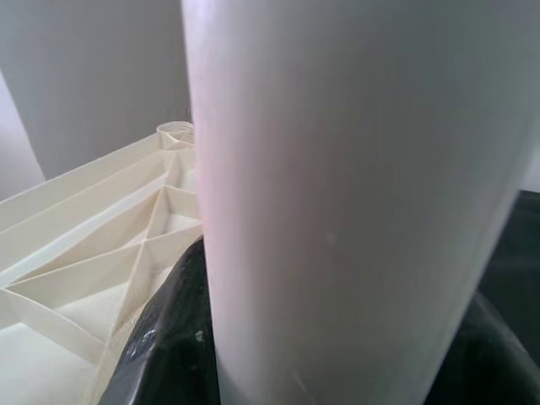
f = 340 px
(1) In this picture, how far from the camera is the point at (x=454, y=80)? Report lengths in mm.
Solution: About 44mm.
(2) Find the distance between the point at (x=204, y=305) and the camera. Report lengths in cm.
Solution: Around 6.1cm.
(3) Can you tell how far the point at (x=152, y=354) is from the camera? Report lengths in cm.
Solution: 5.5cm, roughly.
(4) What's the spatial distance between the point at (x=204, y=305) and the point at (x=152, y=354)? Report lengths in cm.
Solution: Roughly 1.1cm in a straight line.
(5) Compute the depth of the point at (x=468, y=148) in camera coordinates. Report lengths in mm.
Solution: Roughly 48mm from the viewpoint.
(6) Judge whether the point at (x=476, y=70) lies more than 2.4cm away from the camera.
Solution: Yep.
